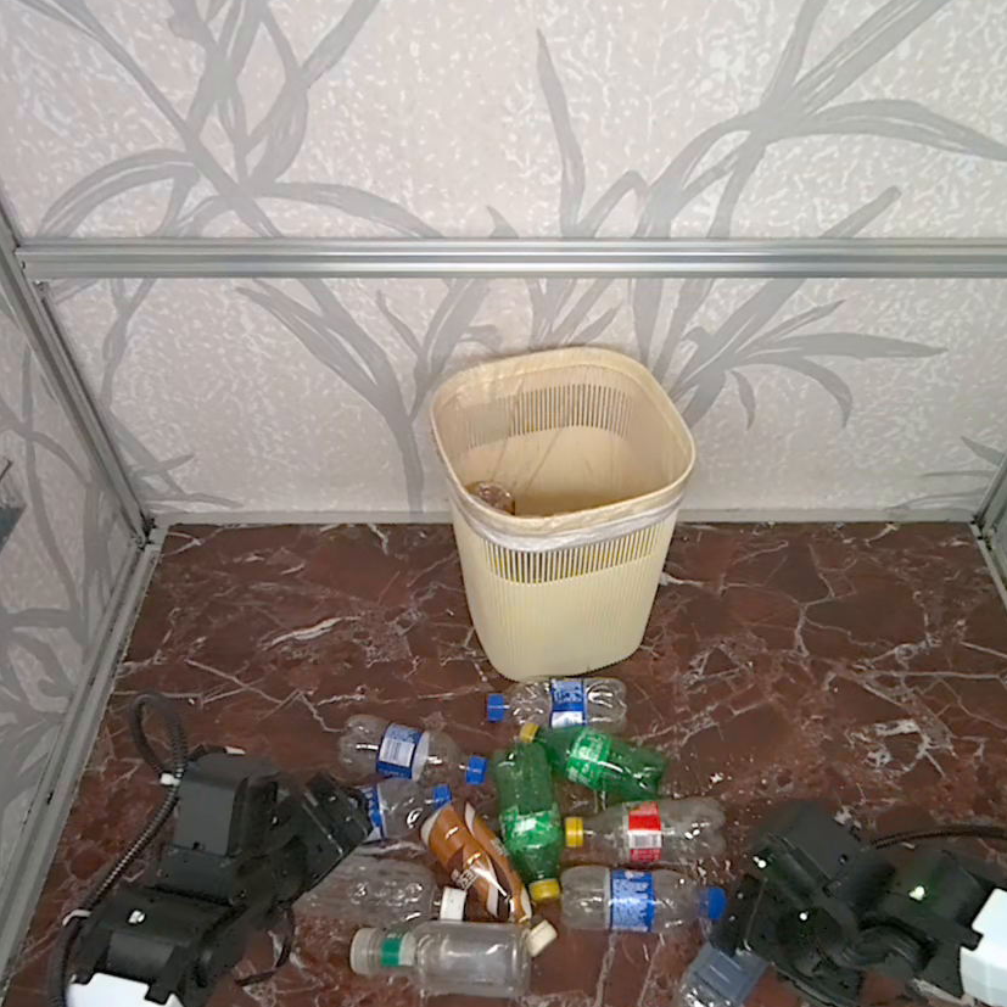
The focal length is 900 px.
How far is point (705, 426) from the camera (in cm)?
118.2
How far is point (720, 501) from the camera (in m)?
1.273
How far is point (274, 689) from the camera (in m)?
1.069
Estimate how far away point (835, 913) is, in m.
0.617
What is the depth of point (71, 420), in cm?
110.7
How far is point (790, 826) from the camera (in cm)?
63.4
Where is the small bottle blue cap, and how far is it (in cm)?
(550, 703), 101.0 cm
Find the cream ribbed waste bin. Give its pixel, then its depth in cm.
(568, 473), 110.5 cm
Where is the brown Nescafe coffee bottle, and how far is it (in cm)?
(463, 832), 88.3 cm
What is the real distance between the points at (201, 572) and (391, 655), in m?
0.297
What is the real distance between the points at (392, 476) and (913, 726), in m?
0.735
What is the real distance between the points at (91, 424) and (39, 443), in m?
0.078
